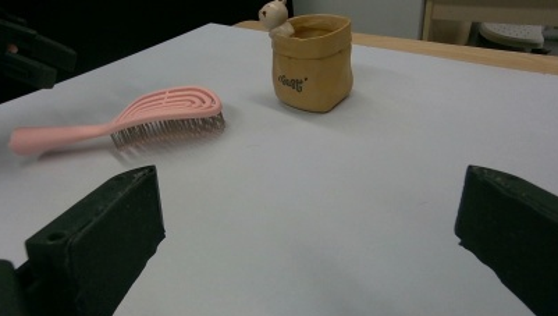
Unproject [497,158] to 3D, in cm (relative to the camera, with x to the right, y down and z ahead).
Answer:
(16.0, 0.0, 21.9)

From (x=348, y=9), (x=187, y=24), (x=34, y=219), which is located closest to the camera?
(x=34, y=219)

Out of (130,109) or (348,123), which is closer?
(348,123)

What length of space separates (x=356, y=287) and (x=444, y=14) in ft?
4.810

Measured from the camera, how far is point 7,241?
0.780 ft

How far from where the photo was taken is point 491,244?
0.078 m

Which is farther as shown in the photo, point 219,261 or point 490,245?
point 219,261

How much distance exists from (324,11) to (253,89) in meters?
1.386

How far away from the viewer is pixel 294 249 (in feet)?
0.619

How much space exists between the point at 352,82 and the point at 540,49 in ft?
5.816

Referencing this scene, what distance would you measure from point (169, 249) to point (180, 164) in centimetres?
9.4

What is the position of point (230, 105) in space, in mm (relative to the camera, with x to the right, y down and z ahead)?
(-57, -62, 355)

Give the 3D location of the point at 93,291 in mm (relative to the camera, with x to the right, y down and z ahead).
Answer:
(-39, 28, 63)

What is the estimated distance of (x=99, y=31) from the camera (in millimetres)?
1079

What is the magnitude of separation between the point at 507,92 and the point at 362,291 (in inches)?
9.86

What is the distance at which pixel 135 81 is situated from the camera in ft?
1.543

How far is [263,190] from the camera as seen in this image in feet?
0.771

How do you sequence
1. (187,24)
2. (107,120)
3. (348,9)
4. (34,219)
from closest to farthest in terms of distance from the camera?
1. (34,219)
2. (107,120)
3. (187,24)
4. (348,9)

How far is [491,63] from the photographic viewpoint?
14.43 inches

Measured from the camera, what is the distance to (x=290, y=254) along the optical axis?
7.35 inches

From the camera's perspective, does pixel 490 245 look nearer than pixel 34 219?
Yes

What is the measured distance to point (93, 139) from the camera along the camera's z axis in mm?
344

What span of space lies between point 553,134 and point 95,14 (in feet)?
4.205
